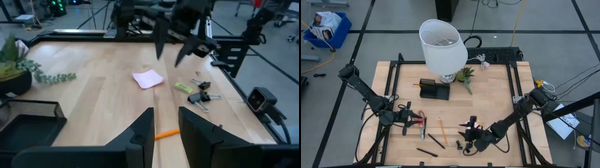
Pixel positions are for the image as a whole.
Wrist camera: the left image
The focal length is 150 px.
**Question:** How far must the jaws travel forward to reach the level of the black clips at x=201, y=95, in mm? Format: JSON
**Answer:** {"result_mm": 252}

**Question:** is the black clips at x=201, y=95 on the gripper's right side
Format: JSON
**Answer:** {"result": true}

